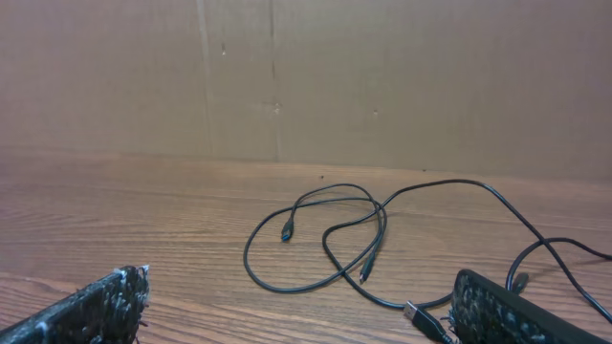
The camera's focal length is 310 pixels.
- fingers to the small plug at (288, 228) forward along the gripper's axis (cm): 28.4
- required lateral move for the small plug at (288, 228): left
